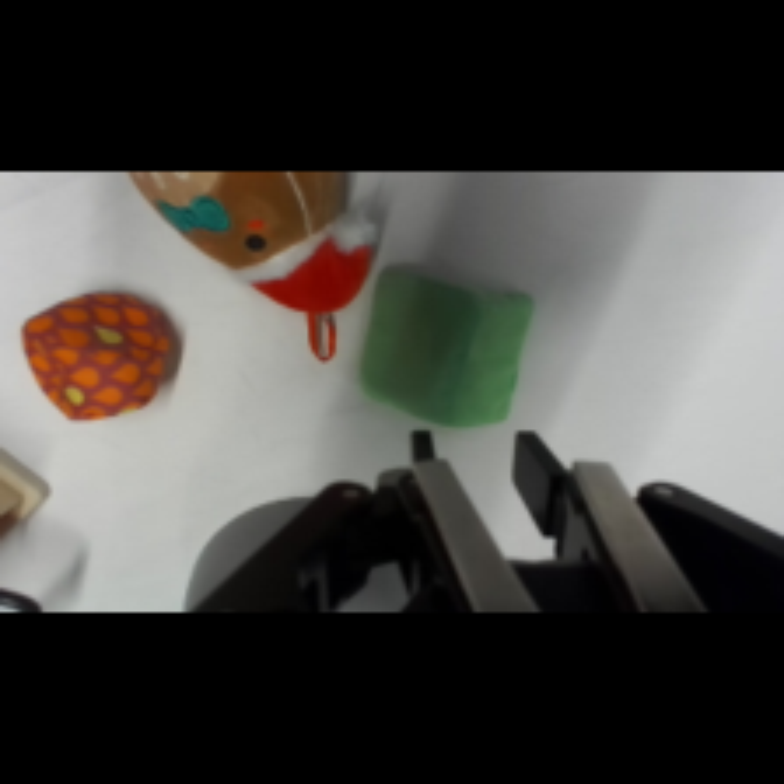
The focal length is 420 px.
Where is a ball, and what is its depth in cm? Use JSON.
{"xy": [103, 351], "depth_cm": 21.3}
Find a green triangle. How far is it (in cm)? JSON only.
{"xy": [446, 344], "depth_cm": 23.0}
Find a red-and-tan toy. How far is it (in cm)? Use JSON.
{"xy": [281, 236], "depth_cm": 19.0}
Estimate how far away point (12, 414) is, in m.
0.27
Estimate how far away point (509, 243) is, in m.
0.26
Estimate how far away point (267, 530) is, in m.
0.28
